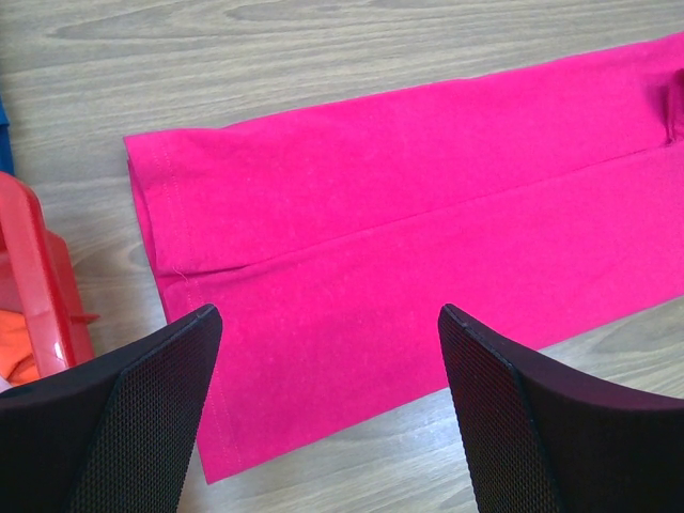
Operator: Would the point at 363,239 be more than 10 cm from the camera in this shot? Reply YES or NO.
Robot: YES
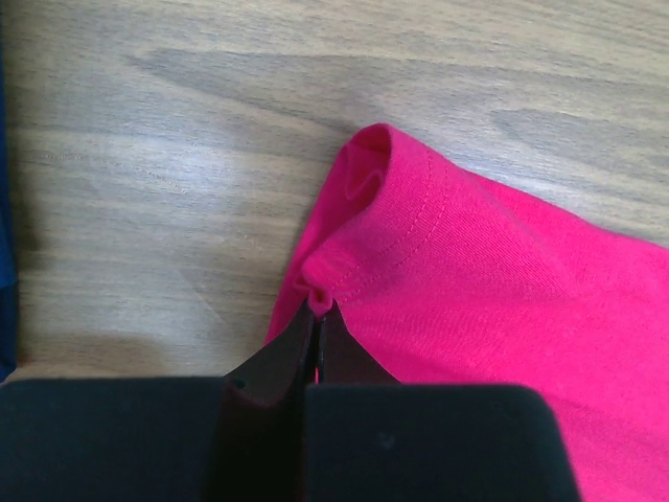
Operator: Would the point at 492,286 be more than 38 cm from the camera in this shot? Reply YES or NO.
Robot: NO
